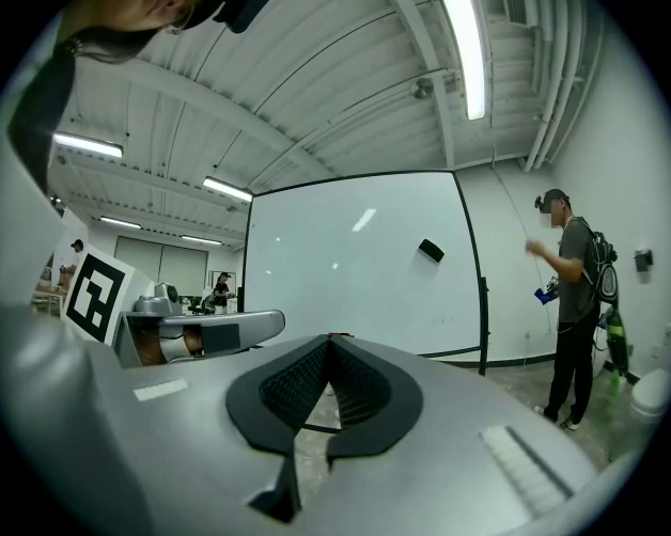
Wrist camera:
Give the pixel coordinates of the eraser. -> [432, 250]
